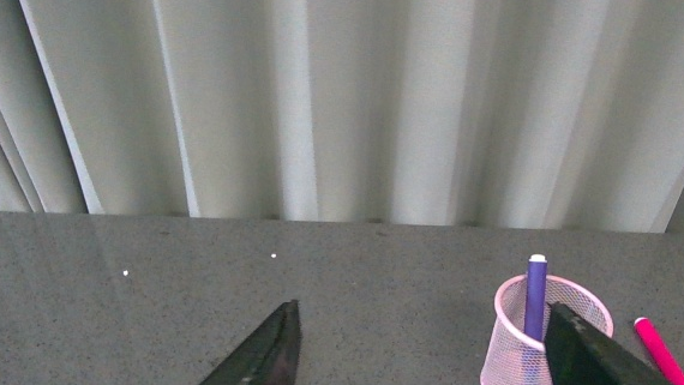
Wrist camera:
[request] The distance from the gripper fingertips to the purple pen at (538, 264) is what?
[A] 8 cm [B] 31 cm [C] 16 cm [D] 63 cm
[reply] [B] 31 cm
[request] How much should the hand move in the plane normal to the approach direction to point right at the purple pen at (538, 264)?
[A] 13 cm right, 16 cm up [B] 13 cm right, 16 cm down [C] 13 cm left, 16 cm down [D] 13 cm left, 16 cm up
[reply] [B] 13 cm right, 16 cm down
